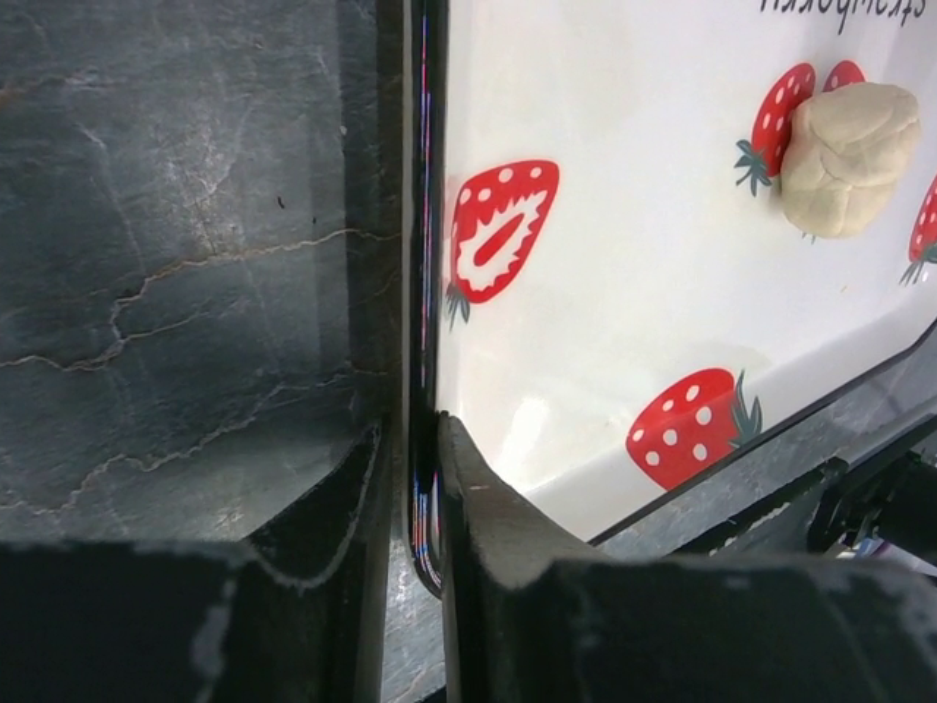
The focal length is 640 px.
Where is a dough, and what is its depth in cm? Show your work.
Position in the image: (852, 123)
Edge pixels: (834, 238), (864, 83)
Apparent size = √((864 − 834)² + (238 − 83)²) = 158 px
Real size ≈ 4.8 cm
Depth = focal length × real size ÷ apparent size = 640 × 4.8 ÷ 158 = 19.4 cm
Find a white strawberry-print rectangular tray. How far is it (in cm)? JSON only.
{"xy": [655, 321], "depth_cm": 20.2}
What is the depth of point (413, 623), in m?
0.192
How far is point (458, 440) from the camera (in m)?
0.132
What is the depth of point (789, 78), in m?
0.195
